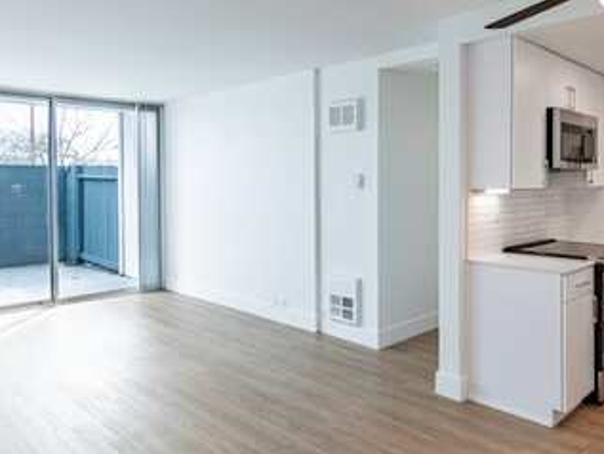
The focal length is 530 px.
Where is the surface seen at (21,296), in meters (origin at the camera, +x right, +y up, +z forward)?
(-3.23, -0.78, 6.54)

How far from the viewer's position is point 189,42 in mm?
4115

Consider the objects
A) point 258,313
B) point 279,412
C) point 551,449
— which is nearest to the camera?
point 551,449

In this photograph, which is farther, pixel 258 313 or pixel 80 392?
pixel 258 313

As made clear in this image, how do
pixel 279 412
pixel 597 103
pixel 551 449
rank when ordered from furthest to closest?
pixel 597 103 > pixel 279 412 > pixel 551 449

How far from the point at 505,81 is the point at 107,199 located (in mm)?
5967

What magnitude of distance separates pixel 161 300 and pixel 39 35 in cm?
361

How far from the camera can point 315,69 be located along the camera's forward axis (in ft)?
16.4

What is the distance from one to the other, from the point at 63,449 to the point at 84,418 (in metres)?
0.37

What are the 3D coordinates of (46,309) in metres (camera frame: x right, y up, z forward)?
(-2.84, -0.90, 6.32)

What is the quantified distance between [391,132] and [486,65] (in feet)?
4.56

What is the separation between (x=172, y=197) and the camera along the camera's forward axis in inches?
281

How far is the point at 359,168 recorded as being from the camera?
4.72m

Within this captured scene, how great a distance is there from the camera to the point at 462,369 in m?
3.54

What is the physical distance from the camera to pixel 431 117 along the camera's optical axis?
197 inches

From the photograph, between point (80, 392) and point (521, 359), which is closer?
point (521, 359)

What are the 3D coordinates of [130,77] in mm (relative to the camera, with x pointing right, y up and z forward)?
(-1731, 1546, 5452)

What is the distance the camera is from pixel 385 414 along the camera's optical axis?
3386 millimetres

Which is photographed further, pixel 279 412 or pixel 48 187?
pixel 48 187

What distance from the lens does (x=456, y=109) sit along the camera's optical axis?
346 centimetres

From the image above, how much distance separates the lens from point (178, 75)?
5344 millimetres

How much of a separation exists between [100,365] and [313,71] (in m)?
3.15

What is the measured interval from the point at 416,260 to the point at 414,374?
1250mm
